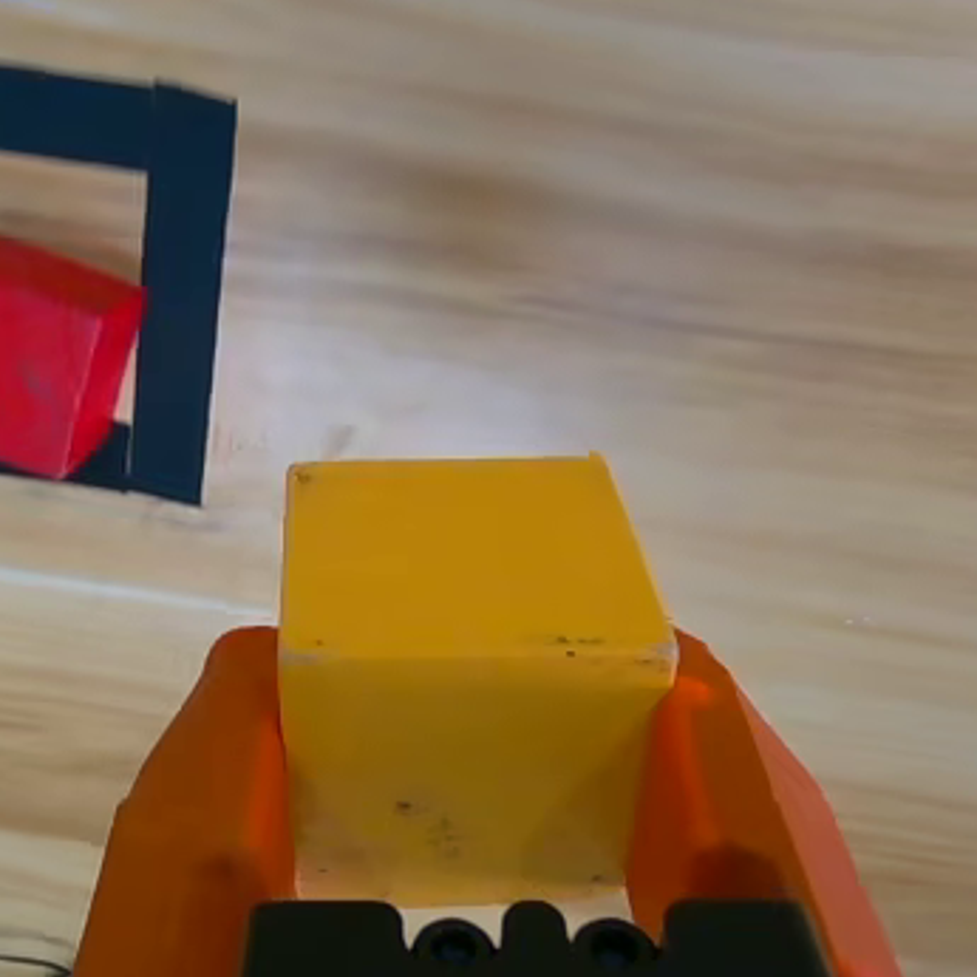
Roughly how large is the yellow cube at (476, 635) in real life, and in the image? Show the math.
Physical size: about 5.6 cm
Edge pixels: (473, 462), (483, 901)
Apparent size = sqrt((483 - 473)^2 + (901 - 462)^2) = 439 px
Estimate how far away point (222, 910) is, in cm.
9.8
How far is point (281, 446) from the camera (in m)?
0.293
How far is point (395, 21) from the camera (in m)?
0.249
